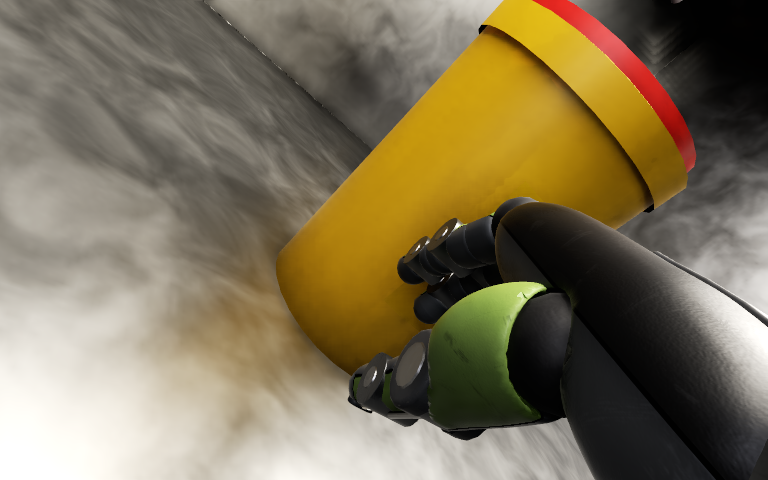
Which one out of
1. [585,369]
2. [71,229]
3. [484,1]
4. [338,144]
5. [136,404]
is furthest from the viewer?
[484,1]

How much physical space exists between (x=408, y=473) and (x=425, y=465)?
2.1 cm

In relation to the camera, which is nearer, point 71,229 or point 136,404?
point 136,404

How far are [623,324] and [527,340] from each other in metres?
0.018

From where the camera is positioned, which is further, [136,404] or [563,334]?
[136,404]

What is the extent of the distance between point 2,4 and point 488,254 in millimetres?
302

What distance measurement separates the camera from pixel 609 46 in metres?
0.195

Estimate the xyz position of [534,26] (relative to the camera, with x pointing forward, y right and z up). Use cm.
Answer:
(20.7, 6.9, 9.8)

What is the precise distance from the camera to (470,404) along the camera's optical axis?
97mm

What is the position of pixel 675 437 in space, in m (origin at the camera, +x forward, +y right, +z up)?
(0.056, 0.037, -0.025)

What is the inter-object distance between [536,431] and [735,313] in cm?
43.5

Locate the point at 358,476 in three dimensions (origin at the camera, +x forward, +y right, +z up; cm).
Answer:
(20.8, -1.2, -11.0)

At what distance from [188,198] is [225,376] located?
0.388ft

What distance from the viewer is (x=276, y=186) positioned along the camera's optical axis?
1.227 ft

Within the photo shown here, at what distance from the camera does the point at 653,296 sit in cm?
7.3

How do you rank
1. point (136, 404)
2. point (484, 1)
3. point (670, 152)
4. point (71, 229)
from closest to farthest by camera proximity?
point (136, 404)
point (71, 229)
point (670, 152)
point (484, 1)

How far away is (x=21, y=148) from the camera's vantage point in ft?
0.620

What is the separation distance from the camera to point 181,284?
20.6 cm

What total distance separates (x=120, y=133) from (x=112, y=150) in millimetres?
22

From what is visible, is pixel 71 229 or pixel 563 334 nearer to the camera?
pixel 563 334

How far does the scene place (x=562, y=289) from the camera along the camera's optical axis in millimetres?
89

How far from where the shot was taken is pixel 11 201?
0.548 ft

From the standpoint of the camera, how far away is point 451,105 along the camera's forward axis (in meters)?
0.228
